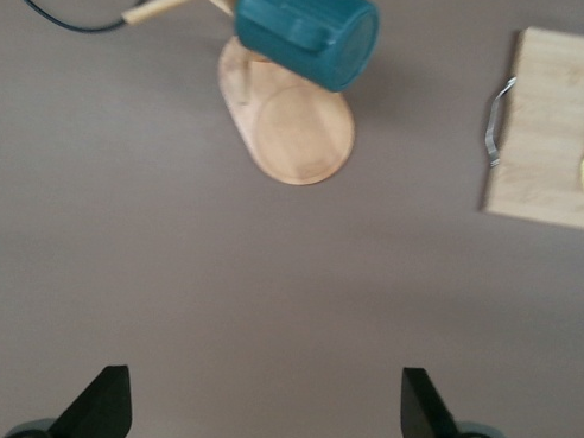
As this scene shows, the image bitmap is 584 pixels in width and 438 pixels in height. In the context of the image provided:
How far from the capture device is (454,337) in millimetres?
635

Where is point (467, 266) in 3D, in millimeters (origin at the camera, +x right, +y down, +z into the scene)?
(239, 65, 626)

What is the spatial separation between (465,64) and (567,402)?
1.615ft

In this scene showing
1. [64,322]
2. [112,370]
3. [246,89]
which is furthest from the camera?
[64,322]

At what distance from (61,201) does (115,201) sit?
0.247 ft

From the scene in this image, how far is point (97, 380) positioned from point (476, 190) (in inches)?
22.59

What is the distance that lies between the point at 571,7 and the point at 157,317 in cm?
69.0

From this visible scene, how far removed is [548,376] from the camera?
0.638 meters

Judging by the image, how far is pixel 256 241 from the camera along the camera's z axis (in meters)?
0.627

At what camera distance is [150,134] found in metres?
0.616

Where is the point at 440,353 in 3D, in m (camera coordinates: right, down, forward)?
(0.208, 0.187, 0.637)

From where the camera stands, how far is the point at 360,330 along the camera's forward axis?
636mm

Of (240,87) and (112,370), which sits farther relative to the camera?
(240,87)

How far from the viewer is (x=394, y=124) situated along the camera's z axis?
2.002 feet

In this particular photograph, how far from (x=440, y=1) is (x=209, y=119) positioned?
34.0 cm

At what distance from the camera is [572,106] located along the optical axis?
0.588 m

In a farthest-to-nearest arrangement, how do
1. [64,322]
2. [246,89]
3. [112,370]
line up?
[64,322] → [246,89] → [112,370]

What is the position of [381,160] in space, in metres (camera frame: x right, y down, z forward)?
(0.120, -0.078, 0.615)

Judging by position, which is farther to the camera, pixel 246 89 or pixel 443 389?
pixel 443 389

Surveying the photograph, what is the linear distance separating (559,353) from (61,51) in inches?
31.27

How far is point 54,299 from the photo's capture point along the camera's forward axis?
63.7cm

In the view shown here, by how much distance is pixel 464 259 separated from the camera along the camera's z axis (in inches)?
24.60
